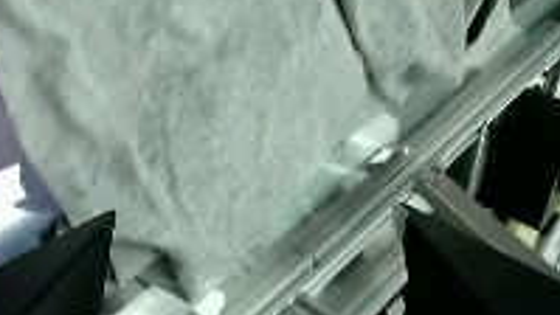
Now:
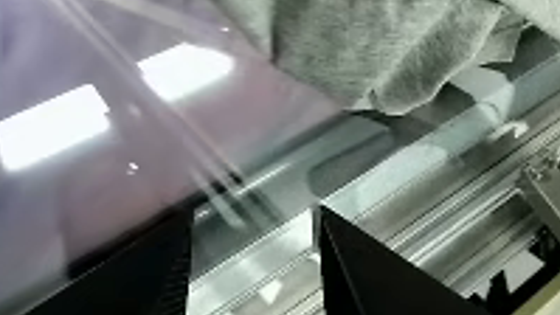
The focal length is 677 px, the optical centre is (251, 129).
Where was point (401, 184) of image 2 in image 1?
[320, 198]
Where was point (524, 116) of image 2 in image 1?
[410, 137]
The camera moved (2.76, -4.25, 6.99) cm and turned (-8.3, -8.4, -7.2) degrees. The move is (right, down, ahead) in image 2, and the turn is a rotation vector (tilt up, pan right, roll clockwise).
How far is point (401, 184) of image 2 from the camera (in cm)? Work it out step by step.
Match in image 1: (320, 198)
Lens distortion: small
With the camera's turn undone = (320, 198) rotated by (8.3, 8.4, 7.2) degrees = (419, 115)
Disparity in y = 115 - 184 = -69 px
Pixels from centre = 115 - 129 = -14 px
Depth = (focal length × move down - pixels from centre × move ahead) / disparity = (677 × (-4.25) - (-14) × 6.99) / (-69) = (-2877.25 - (-97.86)) / (-69) = -2779.39 / (-69) = 40.3 cm
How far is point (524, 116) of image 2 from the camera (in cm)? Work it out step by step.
Match in image 1: (410, 137)
Lens distortion: small
With the camera's turn undone = (410, 137) rotated by (8.3, 8.4, 7.2) degrees = (525, 64)
Disparity in y = 64 - 116 = -52 px
Pixels from centre = 64 - 129 = -65 px
Depth = (focal length × move down - pixels from centre × move ahead) / disparity = (677 × (-4.25) - (-65) × 6.99) / (-52) = (-2877.25 - (-454.35)) / (-52) = -2422.9 / (-52) = 46.6 cm
